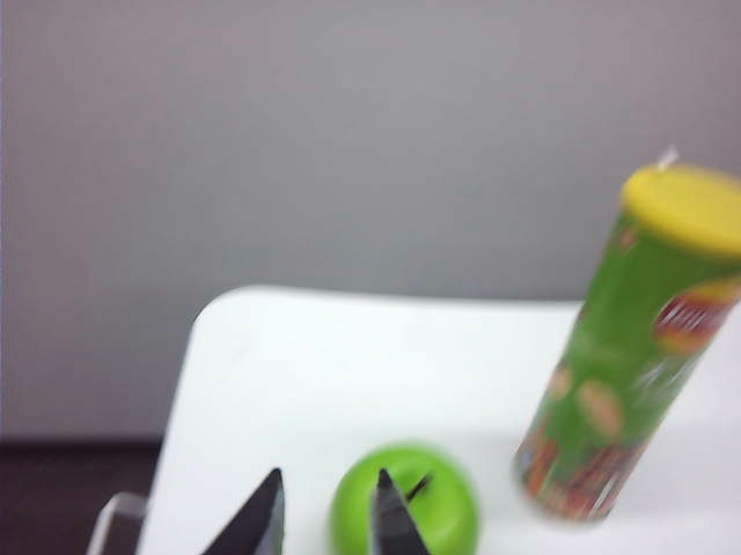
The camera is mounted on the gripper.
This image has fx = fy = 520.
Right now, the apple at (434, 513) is 17.6 centimetres from the gripper tips.
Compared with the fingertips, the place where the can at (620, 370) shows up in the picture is higher.
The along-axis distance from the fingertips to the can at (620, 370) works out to 14.6 centimetres.
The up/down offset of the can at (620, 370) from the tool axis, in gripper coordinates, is 8.9 centimetres down.
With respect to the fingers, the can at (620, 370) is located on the right.
